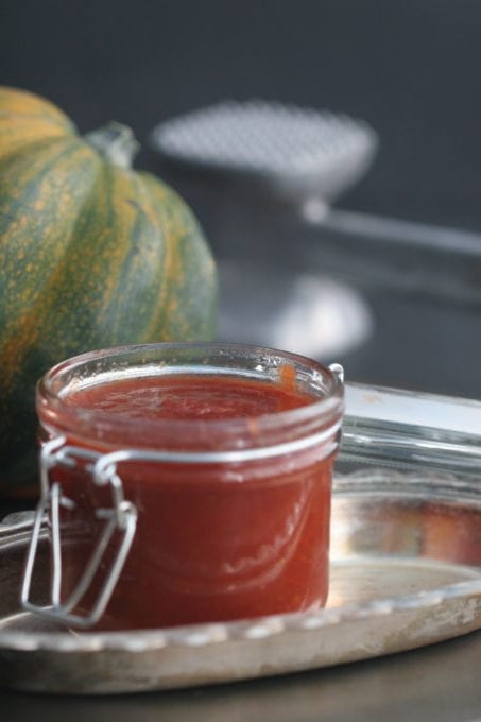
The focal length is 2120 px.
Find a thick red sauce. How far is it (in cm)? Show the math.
Location: (206, 513)
Edges: (66, 400), (325, 596)
Apparent span = √((325 - 66)² + (596 - 400)²) = 325 px
True span ≈ 9.7 cm
Depth = focal length × true span / apparent span = 2120 × 9.7 / 325 = 63.3 cm
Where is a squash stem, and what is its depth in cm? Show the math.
Location: (115, 143)
Edges: (92, 131), (135, 155)
Apparent span = √((135 - 92)² + (155 - 131)²) = 49 px
True span ≈ 1.9 cm
Depth = focal length × true span / apparent span = 2120 × 1.9 / 49 = 82.2 cm
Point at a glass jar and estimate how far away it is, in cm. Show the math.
Location: (185, 484)
Edges: (29, 554), (341, 414)
Apparent span = √((341 - 29)² + (554 - 414)²) = 342 px
True span ≈ 10.2 cm
Depth = focal length × true span / apparent span = 2120 × 10.2 / 342 = 63.2 cm
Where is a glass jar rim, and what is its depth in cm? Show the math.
Location: (159, 365)
Edges: (38, 387), (342, 389)
Apparent span = √((342 - 38)² + (389 - 387)²) = 304 px
True span ≈ 9.6 cm
Depth = focal length × true span / apparent span = 2120 × 9.6 / 304 = 66.9 cm
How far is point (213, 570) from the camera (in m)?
0.630
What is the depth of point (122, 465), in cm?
62.2
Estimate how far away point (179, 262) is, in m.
0.830
